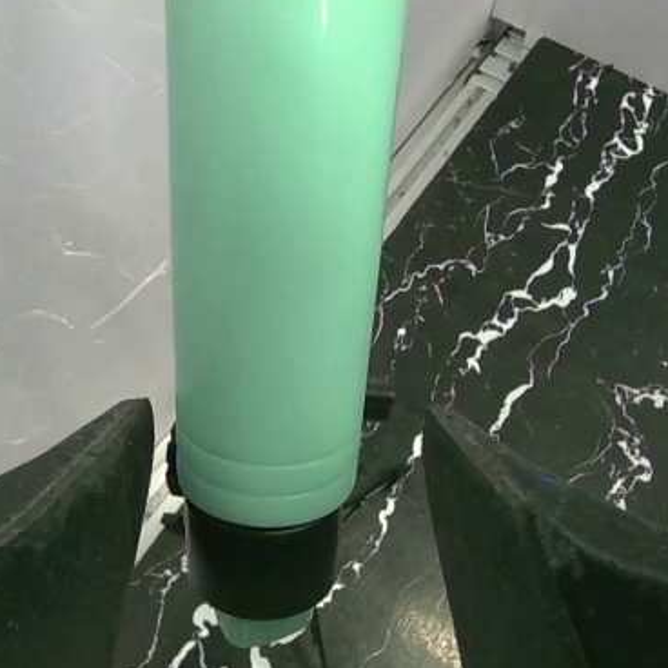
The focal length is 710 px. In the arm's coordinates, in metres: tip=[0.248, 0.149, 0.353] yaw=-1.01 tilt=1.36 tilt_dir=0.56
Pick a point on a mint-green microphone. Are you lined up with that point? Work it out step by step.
Mint-green microphone: pixel (284, 220)
Going straight down, the gripper lands at: (286, 421)
Gap right in the picture ≈ -0.001 m
Gap up in the picture ≈ 0.009 m
Picture right, in the arm's axes = (cos(yaw), sin(yaw)) = (cos(-1.01), sin(-1.01)) = (0.532, -0.847)
Picture up, in the arm's axes = (-sin(yaw), cos(yaw)) = (0.847, 0.532)
Move = gap right × picture right + gap up × picture up = -0.001 × (0.532, -0.847) + 0.009 × (0.847, 0.532) = (0.007, 0.006) m
Target = tip + move = (0.248, 0.149) + (0.007, 0.006) = (0.255, 0.155) m
Distance to move = √(0.007² + 0.006²) = 0.009 m
Lined up (within 0.02 m)? 0.009 < 0.02, so yes
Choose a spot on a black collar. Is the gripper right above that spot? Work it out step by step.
Black collar: pixel (255, 561)
Going straight down, the gripper lands at: (286, 421)
Gap right in the picture ≈ -0.005 m
Gap up in the picture ≈ -0.031 m
Picture right, in the arm's axes = (cos(yaw), sin(yaw)) = (cos(-1.01), sin(-1.01)) = (0.532, -0.847)
Picture up, in the arm's axes = (-sin(yaw), cos(yaw)) = (0.847, 0.532)
Move = gap right × picture right + gap up × picture up = -0.005 × (0.532, -0.847) + (-0.031) × (0.847, 0.532) = (-0.029, -0.012) m
Target = tip + move = (0.248, 0.149) + (-0.029, -0.012) = (0.219, 0.137) m
Distance to move = √((-0.029)² + (-0.012)²) = 0.031 m
Lined up (within 0.02 m)? 0.031 ≥ 0.02, so no
